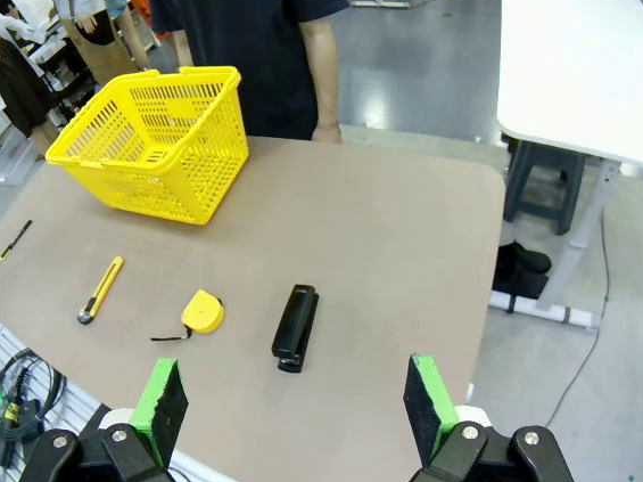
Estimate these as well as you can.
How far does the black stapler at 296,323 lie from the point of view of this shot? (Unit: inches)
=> 21.0in.
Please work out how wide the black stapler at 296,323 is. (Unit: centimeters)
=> 4.1cm.
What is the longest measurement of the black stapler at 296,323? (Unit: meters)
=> 0.119m.
